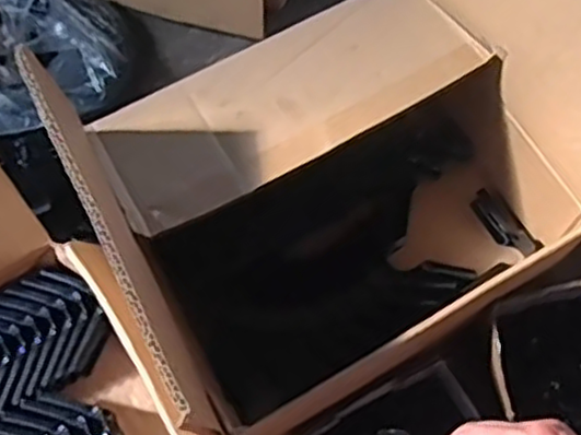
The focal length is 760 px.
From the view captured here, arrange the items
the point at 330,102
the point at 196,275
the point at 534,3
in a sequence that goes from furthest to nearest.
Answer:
the point at 196,275 > the point at 330,102 > the point at 534,3

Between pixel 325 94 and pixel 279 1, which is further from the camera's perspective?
pixel 279 1

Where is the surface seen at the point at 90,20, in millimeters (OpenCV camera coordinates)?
(-205, -204, 779)

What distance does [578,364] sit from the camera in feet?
2.133

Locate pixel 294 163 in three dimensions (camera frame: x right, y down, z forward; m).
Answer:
(0.004, -0.041, 0.563)

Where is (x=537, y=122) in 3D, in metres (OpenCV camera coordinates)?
(0.193, -0.074, 0.576)

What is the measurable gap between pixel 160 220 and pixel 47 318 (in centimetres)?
12.8

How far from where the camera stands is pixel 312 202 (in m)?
0.682

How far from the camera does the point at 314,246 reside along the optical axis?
678 mm

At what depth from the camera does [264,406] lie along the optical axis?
636 millimetres

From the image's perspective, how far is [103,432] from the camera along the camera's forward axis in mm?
563

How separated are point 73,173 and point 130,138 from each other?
0.486 feet

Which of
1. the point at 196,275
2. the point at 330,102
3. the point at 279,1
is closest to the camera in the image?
the point at 330,102

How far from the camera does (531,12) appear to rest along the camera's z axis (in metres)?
0.538

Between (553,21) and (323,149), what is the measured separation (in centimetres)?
19.2

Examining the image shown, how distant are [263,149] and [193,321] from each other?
16.9 cm

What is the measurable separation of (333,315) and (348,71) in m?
0.213

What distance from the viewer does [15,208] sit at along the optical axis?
58.3 cm

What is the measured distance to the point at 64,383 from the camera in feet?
1.990

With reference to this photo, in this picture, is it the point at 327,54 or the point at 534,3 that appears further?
the point at 327,54

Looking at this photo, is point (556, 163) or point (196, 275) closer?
point (556, 163)

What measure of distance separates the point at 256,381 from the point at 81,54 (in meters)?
0.365

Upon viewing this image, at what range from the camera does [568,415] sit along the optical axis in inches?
25.33
